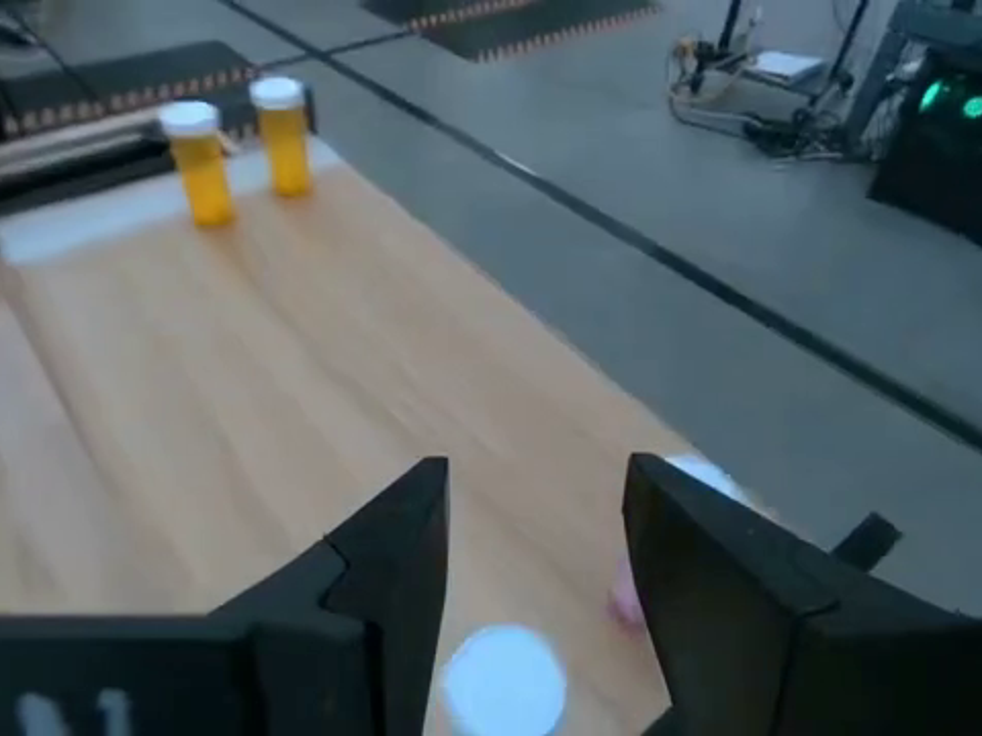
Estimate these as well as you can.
For someone being photographed and looking back at this camera, is the orange medicine bottle @ (x=189, y=119) on their right or left?
=> Right
If the frame stays fixed, which way must the picture move to put the white cap @ (x=275, y=90) in the centre, left or right?
=> Right
If this photo were rotated 90 degrees counterclockwise, would the orange medicine bottle @ (x=189, y=119) end up nearer the top or bottom?
=> Bottom
Is the gripper's right side, from the camera's view, the side facing the white cap @ (x=275, y=90)?
=> No
